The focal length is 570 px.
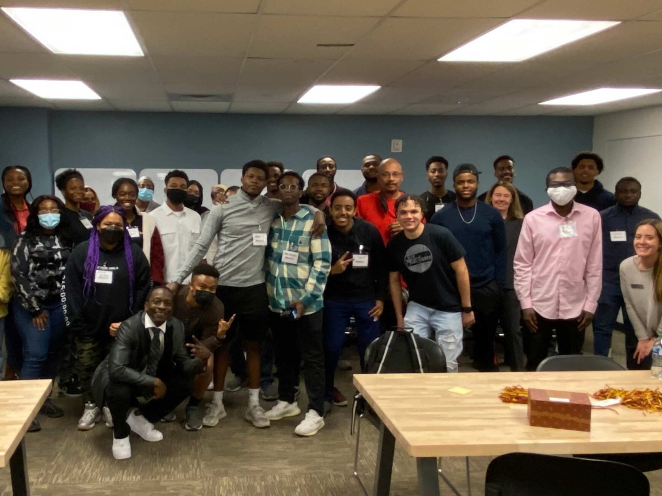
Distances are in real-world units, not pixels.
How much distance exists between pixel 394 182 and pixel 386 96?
2.31 metres

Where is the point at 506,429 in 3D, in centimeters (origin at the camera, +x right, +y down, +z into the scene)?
(59, 62, 201)

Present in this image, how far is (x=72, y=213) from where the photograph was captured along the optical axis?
379 centimetres

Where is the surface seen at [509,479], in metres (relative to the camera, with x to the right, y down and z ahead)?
(0.53, 0.70, 1.79)

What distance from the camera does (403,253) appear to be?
3.56 m

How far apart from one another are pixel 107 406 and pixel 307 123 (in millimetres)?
5173

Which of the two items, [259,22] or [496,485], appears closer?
[496,485]

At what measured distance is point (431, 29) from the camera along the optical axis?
3608 mm

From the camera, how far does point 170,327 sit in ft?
10.8

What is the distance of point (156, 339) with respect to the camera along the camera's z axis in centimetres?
321

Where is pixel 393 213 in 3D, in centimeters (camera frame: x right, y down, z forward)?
(44, -25, 425)

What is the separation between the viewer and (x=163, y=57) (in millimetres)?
4188

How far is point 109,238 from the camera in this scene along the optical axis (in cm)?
341

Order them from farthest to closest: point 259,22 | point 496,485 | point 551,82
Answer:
point 551,82 → point 259,22 → point 496,485

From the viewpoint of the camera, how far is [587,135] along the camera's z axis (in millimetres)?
8454

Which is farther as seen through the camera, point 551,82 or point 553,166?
point 553,166

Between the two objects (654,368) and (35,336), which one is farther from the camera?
(35,336)

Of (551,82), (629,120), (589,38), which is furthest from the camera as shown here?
(629,120)

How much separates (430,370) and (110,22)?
276cm

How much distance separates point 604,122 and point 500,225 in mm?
5218

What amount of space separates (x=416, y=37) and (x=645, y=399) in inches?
99.4

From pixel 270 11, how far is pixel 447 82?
2734 millimetres

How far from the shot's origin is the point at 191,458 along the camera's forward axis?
10.6 feet
